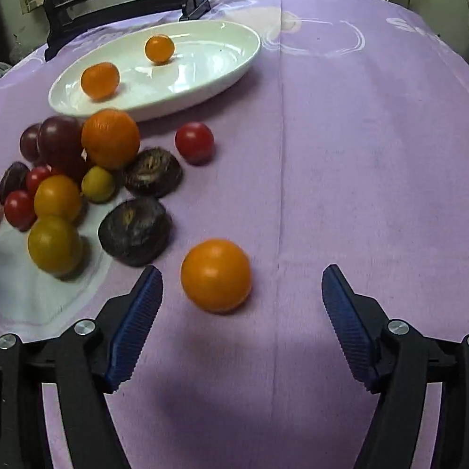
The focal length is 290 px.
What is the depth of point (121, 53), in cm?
35.9
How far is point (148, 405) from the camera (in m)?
0.108
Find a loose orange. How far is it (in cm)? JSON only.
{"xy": [215, 274], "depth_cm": 12.5}
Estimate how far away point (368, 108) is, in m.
0.235
